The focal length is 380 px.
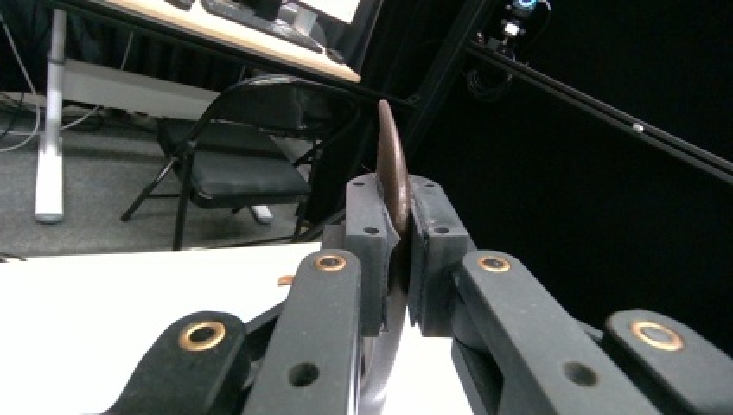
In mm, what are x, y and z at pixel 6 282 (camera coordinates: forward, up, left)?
(347, -70, 335)

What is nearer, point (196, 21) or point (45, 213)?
point (196, 21)

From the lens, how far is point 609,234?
3.407ft

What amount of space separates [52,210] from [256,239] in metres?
0.67

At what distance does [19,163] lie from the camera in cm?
132.5

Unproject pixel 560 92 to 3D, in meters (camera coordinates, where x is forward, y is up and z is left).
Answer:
(1.088, 0.336, -0.568)

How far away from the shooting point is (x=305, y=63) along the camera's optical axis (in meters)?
1.19

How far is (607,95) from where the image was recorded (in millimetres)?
1028

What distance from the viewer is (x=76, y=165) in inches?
56.86

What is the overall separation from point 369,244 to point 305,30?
1604mm

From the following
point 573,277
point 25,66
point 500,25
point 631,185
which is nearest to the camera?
point 631,185

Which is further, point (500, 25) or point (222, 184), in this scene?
point (500, 25)

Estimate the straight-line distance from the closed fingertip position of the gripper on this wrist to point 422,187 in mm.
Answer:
12

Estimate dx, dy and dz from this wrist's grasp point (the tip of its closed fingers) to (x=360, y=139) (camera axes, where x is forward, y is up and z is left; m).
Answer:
(1.343, 0.267, 0.033)

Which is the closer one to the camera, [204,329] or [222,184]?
[204,329]

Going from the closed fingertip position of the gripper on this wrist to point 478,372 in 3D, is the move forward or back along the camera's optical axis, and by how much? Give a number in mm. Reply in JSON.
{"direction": "back", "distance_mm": 39}

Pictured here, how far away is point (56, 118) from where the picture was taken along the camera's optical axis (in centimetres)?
128.7

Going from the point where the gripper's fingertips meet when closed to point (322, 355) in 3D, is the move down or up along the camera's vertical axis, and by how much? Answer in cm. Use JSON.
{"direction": "down", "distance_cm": 1.9}

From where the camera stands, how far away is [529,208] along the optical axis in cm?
120.3

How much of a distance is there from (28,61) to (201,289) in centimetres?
148.2

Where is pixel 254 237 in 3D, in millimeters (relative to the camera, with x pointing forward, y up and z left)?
(1552, -124, 461)

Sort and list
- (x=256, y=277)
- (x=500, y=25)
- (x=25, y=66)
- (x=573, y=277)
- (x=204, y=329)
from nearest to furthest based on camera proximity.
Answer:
(x=204, y=329) → (x=256, y=277) → (x=573, y=277) → (x=500, y=25) → (x=25, y=66)

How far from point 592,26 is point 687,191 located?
1.680ft

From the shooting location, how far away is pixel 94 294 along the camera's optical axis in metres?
0.38

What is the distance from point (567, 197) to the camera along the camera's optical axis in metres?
1.12

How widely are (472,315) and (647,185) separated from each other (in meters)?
1.15

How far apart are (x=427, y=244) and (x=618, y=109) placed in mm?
1175
